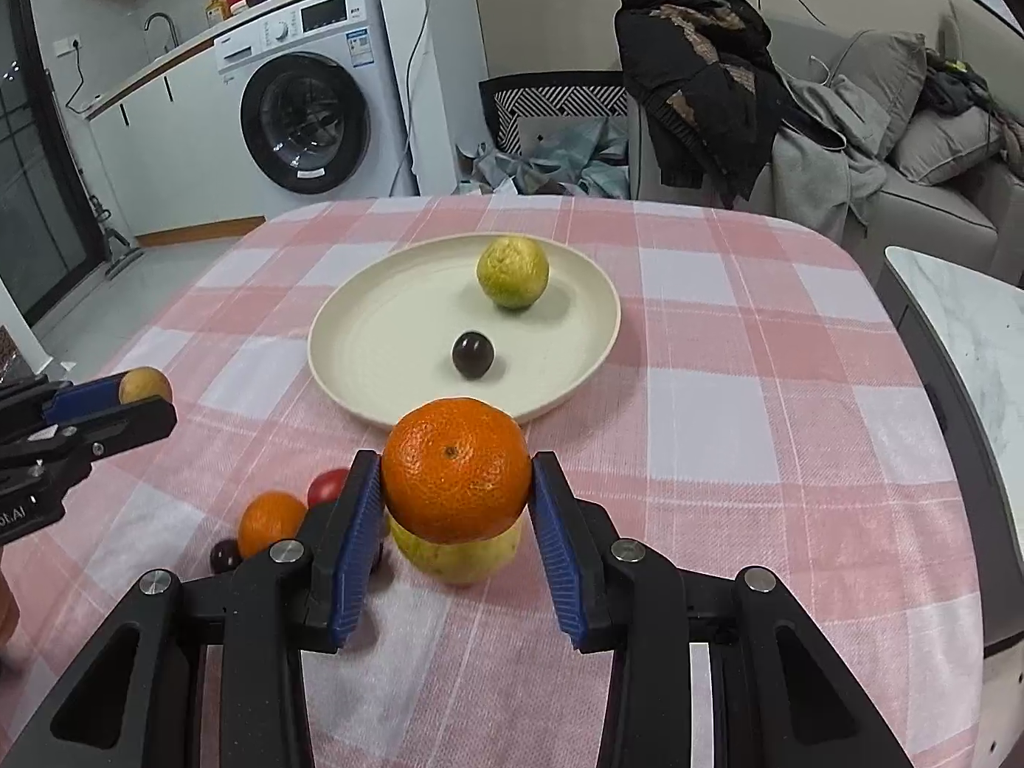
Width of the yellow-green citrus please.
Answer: ~4.6 cm
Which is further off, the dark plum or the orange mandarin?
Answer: the dark plum
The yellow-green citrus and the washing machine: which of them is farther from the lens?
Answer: the washing machine
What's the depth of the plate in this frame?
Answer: ~27.7 cm
